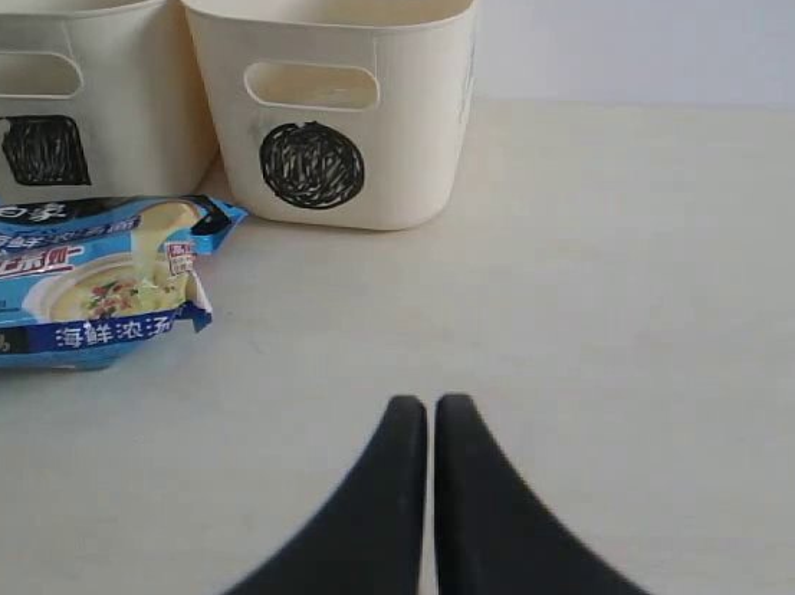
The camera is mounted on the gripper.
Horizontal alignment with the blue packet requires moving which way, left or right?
left
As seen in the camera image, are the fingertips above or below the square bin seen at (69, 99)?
below
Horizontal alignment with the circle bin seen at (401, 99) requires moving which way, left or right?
left
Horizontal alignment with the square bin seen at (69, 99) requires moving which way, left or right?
left
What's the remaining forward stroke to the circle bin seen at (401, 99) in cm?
approx. 31.6 centimetres
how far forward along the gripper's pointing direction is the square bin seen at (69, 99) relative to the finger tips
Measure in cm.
approx. 32.2 centimetres
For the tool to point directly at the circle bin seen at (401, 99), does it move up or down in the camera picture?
up
